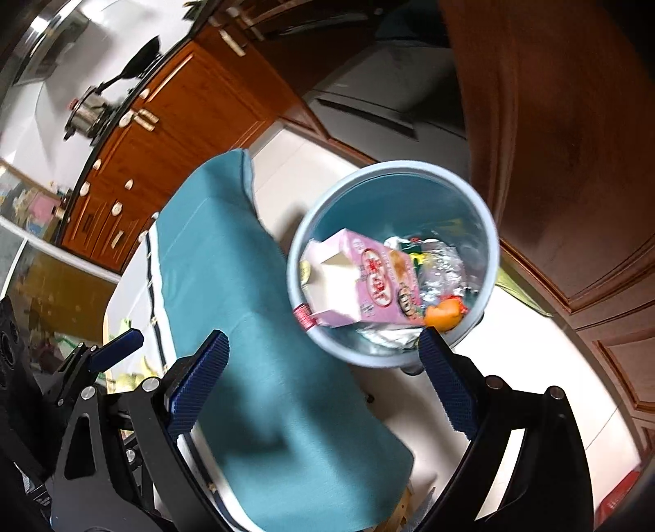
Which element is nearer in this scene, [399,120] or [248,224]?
[248,224]

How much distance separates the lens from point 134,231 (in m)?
1.06

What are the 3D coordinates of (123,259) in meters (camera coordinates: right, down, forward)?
(-1.135, -0.025, 1.096)

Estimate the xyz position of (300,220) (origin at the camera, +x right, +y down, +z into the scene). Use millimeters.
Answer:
(-88, -162, 937)

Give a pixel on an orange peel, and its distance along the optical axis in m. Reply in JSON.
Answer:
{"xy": [443, 313], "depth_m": 0.327}

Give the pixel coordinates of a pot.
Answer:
(88, 112)

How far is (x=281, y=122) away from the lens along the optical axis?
47.02 inches

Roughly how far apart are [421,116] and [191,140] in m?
1.08

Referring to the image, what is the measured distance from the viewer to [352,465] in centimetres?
15.4

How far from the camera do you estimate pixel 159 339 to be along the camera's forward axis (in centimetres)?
31.5

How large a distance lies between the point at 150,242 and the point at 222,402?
0.41 m

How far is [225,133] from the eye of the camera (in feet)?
3.49

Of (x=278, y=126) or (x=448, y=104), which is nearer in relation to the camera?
(x=448, y=104)

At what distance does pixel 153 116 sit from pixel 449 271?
4.046 ft

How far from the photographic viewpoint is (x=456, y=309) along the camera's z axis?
12.74 inches

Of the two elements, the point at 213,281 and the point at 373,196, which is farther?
the point at 373,196

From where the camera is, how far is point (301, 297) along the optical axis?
28.0cm

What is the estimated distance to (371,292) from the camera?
283mm

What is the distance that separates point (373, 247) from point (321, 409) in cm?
21.2
